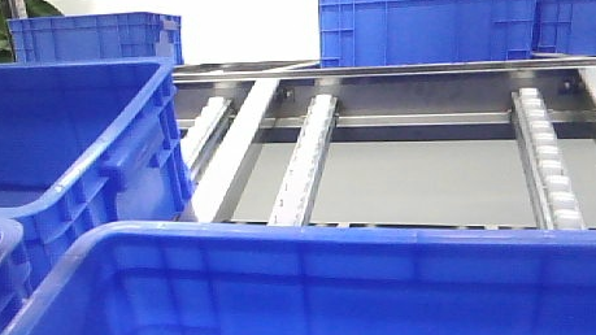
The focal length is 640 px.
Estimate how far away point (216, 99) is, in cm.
105.4
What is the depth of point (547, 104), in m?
0.99
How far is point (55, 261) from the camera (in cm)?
48.3
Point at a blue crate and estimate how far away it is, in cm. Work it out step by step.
Pixel: (465, 20)
Endpoints: (319, 27), (532, 17)
Size in pixels = √((532 - 319)² + (27 - 17)²) = 213 px
Physical size ≈ 42.9 cm
Depth = focal length × physical size / size in pixels = 640 × 42.9 / 213 = 128.9 cm
